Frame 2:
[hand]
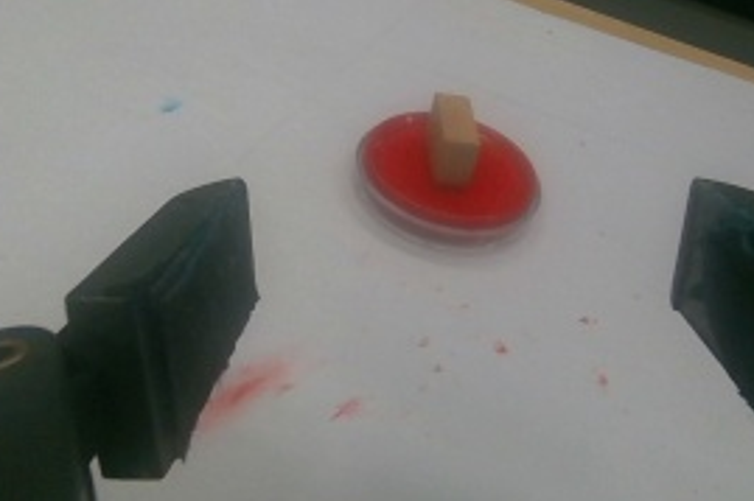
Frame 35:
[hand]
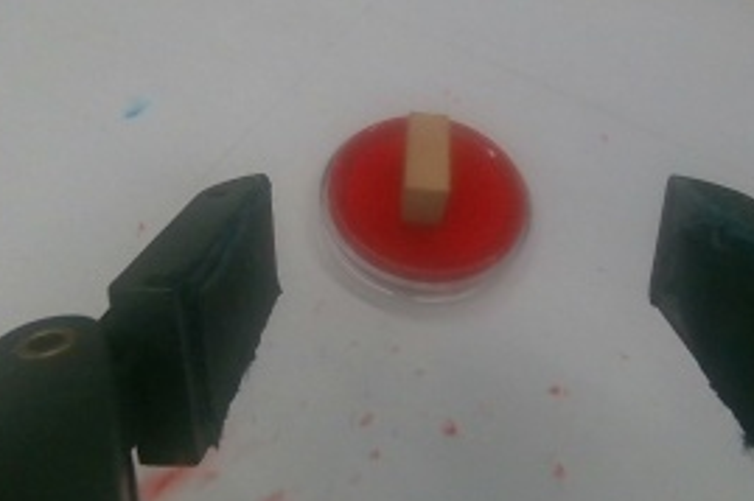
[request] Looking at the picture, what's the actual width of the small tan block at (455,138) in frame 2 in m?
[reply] 0.020 m.
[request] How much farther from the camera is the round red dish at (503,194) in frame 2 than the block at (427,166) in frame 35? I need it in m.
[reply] 0.043 m.
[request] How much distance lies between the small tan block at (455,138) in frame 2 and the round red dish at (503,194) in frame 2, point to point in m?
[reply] 0.035 m.
